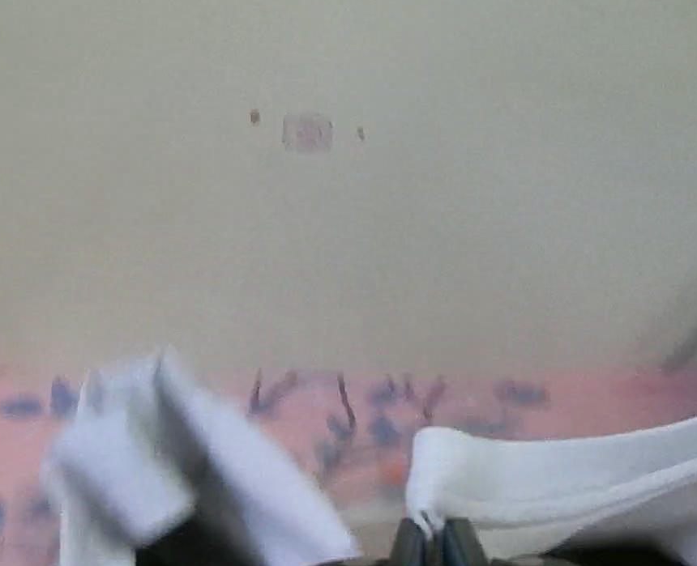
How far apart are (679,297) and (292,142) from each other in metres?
0.37

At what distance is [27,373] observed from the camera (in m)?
0.42

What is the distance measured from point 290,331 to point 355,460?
15.4 cm

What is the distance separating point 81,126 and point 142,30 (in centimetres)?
8.4

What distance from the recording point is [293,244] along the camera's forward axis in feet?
1.55

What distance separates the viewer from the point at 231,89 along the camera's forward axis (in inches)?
16.82

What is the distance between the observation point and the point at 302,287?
1.594ft

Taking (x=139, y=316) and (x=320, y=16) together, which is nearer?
(x=320, y=16)

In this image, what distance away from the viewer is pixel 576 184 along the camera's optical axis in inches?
18.22

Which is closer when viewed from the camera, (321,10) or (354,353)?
(321,10)

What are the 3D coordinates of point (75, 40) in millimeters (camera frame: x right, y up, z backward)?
(-208, 189, -403)

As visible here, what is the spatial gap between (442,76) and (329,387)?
24.9 centimetres

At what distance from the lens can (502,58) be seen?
16.75 inches

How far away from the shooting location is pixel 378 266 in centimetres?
48.4

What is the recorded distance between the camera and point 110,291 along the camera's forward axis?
0.47m

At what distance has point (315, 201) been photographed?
0.46 meters

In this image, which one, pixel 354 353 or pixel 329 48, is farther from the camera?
pixel 354 353

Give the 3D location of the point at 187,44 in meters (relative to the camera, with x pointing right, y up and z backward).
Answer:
(-0.120, 0.176, -0.413)

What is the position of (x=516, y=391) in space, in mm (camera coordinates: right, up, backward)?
(136, -87, -476)

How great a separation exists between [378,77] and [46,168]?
0.26m

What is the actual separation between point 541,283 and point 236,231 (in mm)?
253
